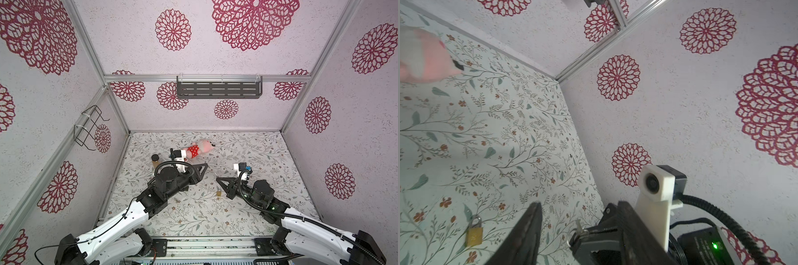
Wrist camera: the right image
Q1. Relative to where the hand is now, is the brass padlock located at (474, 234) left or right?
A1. Left

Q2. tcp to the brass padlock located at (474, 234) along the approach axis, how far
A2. 11.0cm

